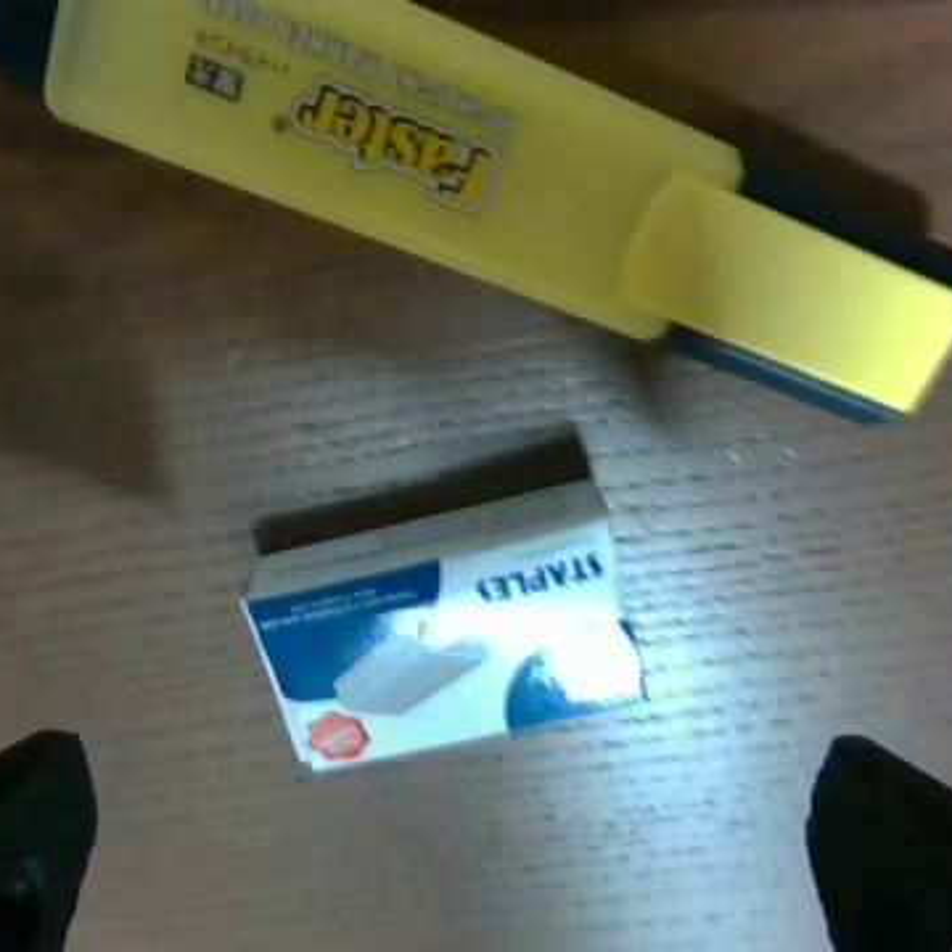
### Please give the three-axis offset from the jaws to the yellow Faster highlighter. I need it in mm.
For the jaws to reach the yellow Faster highlighter, they need to travel 8 mm to the left, 67 mm up and 31 mm forward.

